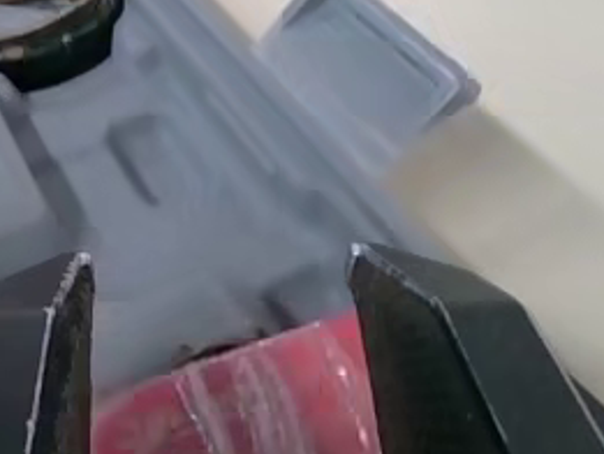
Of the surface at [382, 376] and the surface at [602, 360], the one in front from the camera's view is the surface at [382, 376].
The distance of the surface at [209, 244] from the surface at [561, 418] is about 84 mm.
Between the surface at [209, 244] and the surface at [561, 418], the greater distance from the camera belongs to the surface at [209, 244].
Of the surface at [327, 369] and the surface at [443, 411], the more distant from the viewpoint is the surface at [327, 369].
